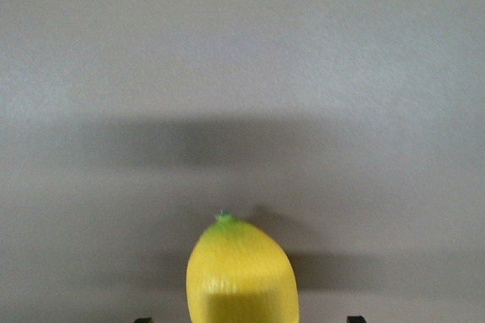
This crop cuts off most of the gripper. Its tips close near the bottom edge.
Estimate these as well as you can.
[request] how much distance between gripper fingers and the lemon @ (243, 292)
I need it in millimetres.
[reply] 15
